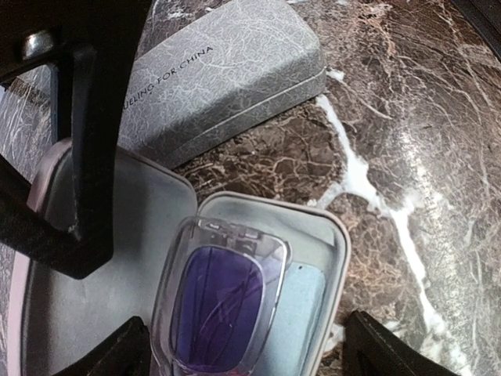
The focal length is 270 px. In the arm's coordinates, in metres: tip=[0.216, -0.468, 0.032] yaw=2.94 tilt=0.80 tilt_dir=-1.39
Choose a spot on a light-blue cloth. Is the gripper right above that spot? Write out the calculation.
Light-blue cloth: at (284, 354)
Where the gripper would land: (250, 331)
Error right in the image ≈ 0.010 m
Error up in the image ≈ -0.012 m
Image right, in the arm's axes = (cos(yaw), sin(yaw)) = (cos(2.94), sin(2.94)) = (-0.980, 0.200)
Image up, in the arm's axes = (-sin(yaw), cos(yaw)) = (-0.200, -0.980)
Move = error right * image right + error up * image up = 0.010 * (-0.980, 0.200) + (-0.012) * (-0.200, -0.980) = (-0.007, 0.014) m
Goal = tip + move = (0.216, -0.468) + (-0.007, 0.014) = (0.209, -0.454) m
Length of the move = sqrt((-0.007)^2 + 0.014^2) = 0.016 m
Lined up (within 0.02 m)? 0.016 < 0.02, so yes
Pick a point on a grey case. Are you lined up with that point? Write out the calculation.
Grey case: at (246, 63)
Where the gripper would land: (250, 331)
Error right in the image ≈ 0.007 m
Error up in the image ≈ 0.108 m
Image right, in the arm's axes = (cos(yaw), sin(yaw)) = (cos(2.94), sin(2.94)) = (-0.980, 0.200)
Image up, in the arm's axes = (-sin(yaw), cos(yaw)) = (-0.200, -0.980)
Move = error right * image right + error up * image up = 0.007 * (-0.980, 0.200) + 0.108 * (-0.200, -0.980) = (-0.028, -0.104) m
Goal = tip + move = (0.216, -0.468) + (-0.028, -0.104) = (0.188, -0.572) m
Length of the move = sqrt((-0.028)^2 + (-0.104)^2) = 0.108 m
Lined up (within 0.02 m)? 0.108 >= 0.02, so no
